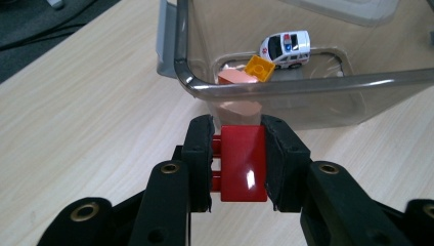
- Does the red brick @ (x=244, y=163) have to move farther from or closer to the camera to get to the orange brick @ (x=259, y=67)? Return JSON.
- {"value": "farther"}
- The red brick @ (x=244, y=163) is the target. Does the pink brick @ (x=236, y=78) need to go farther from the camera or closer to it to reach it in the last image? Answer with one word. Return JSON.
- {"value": "closer"}
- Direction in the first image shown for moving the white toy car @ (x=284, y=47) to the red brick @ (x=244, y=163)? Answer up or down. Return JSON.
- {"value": "down"}
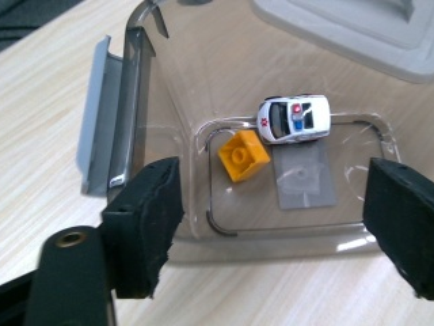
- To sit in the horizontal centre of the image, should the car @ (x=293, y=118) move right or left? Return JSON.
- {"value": "left"}
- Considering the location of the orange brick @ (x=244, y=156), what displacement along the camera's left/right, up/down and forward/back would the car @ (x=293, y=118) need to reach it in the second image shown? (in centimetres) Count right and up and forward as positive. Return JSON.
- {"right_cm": -4.1, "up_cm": -3.2, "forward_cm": 0.6}
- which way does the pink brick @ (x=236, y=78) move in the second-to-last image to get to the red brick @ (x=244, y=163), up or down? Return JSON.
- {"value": "down"}
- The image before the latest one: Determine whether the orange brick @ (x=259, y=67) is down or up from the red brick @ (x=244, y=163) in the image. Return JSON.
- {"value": "up"}
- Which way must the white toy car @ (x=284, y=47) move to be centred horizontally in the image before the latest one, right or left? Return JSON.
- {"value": "left"}
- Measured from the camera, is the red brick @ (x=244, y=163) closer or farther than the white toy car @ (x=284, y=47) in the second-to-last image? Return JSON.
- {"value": "closer"}
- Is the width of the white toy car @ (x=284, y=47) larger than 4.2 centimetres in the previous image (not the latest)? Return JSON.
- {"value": true}
